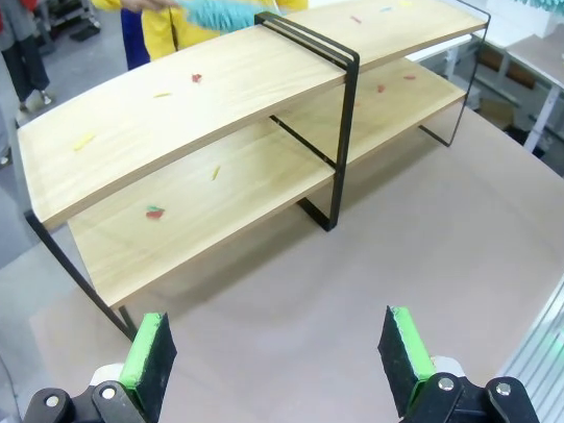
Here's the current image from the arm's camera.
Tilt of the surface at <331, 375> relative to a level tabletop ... 0 degrees
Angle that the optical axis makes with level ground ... 52 degrees
